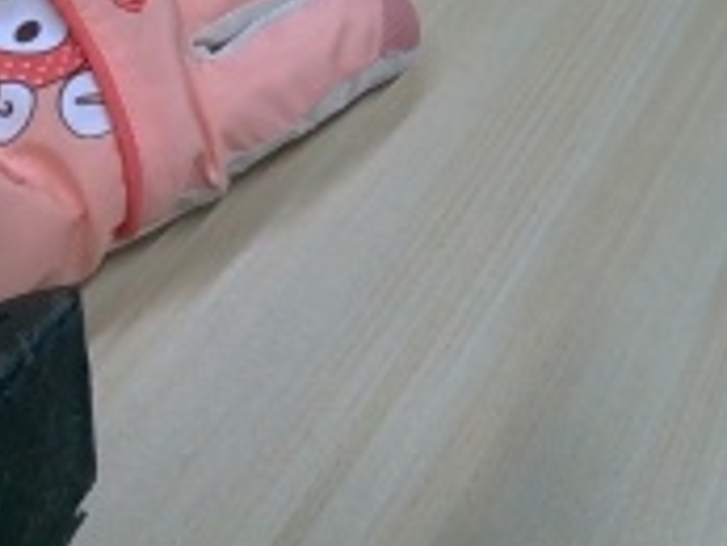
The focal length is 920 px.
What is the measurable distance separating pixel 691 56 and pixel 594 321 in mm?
85

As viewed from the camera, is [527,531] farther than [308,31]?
No

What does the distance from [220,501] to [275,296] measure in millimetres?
40

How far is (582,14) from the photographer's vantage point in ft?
0.737

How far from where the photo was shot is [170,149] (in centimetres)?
15.7

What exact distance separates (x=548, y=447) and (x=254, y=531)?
0.169 feet

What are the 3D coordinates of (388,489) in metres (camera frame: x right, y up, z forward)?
(0.004, -0.035, 0.149)

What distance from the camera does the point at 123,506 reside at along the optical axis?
0.143m

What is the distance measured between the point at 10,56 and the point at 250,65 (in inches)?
1.63

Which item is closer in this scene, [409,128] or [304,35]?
[304,35]

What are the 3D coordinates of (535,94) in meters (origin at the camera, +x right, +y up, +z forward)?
(0.039, 0.040, 0.206)

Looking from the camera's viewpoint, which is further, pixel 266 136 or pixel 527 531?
pixel 266 136

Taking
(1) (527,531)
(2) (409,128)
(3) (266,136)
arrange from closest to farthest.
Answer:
(1) (527,531) < (3) (266,136) < (2) (409,128)

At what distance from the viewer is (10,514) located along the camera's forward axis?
0.247 ft

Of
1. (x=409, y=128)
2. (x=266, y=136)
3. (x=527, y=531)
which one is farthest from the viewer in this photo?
(x=409, y=128)

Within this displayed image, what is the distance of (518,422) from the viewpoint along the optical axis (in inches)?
6.23

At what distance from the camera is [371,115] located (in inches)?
7.77

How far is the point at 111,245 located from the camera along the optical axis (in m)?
0.163

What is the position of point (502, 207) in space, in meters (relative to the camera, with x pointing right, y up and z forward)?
(0.028, 0.013, 0.186)

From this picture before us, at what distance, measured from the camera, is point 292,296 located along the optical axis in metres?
0.169

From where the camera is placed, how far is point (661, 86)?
0.696 feet

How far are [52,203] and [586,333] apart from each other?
97mm
